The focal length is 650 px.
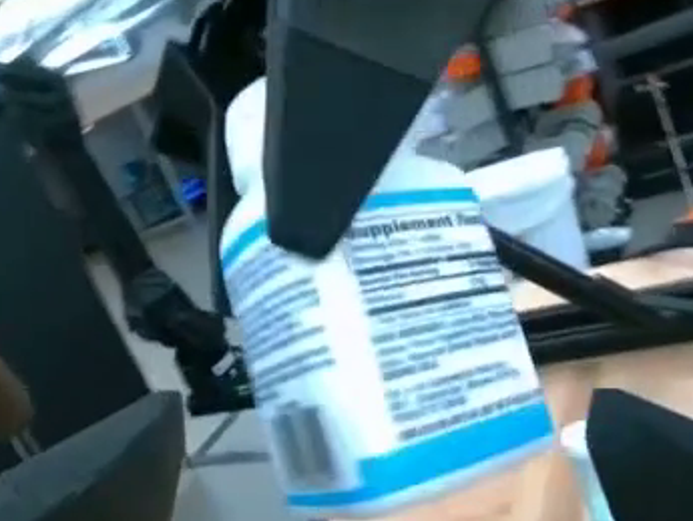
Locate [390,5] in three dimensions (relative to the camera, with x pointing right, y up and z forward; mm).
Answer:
(8, 44, 117)

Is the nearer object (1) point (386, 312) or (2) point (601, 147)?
(1) point (386, 312)

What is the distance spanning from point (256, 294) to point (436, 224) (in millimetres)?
35

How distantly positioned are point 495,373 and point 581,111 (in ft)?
9.828

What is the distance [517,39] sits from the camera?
99.62 inches

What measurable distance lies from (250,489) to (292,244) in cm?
227.4

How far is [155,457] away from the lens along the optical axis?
8.9 cm

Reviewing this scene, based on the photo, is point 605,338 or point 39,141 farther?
point 39,141

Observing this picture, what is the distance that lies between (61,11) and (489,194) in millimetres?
2944

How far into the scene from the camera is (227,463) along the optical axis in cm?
245.0

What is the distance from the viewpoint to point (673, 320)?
1.657 feet

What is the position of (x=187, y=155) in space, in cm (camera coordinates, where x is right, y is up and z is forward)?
(-5.4, 3.5, 22.1)

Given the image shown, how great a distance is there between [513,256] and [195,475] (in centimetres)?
222.9

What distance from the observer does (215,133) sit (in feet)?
0.601

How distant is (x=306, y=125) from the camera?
109mm

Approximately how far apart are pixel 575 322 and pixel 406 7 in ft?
1.626

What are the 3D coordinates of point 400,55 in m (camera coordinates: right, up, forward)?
(0.009, 0.035, 0.116)

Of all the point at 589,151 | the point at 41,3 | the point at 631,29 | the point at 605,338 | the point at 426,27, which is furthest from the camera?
the point at 41,3

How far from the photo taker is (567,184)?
2300 millimetres

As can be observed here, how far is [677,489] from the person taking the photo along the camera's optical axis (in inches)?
3.26

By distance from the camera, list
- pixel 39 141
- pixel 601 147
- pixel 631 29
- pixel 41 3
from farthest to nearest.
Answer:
pixel 41 3 > pixel 631 29 > pixel 601 147 > pixel 39 141

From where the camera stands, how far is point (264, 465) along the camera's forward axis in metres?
2.321

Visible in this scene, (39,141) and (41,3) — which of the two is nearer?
(39,141)
